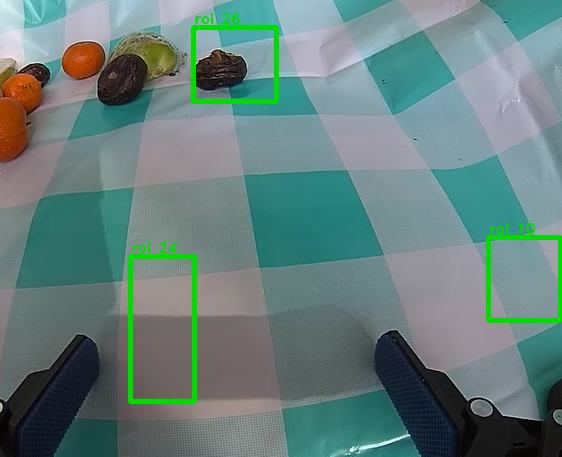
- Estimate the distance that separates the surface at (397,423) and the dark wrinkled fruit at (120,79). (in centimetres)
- 25.5 cm
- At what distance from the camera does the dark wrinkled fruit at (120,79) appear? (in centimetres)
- 20.0 cm
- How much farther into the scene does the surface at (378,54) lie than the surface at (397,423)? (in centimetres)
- 13.4 cm
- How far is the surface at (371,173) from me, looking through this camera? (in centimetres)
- 18.2 cm
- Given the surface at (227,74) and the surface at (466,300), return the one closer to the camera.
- the surface at (466,300)
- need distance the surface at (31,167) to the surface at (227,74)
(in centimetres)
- 14.9 cm
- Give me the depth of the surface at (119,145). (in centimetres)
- 18.2 cm
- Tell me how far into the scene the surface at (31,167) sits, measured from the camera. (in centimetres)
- 16.7 cm
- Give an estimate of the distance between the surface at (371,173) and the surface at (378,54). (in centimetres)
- 12.3 cm
